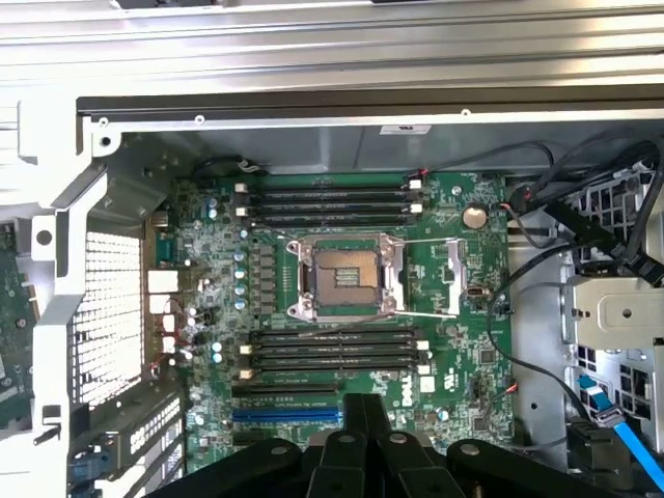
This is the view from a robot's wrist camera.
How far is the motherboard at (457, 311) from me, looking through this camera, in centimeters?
30.6 centimeters
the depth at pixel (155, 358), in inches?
13.2 inches
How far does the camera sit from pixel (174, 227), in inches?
14.1 inches
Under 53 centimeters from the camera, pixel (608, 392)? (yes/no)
Yes
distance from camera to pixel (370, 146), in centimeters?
28.6 centimeters
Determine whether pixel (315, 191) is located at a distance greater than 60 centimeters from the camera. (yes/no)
No
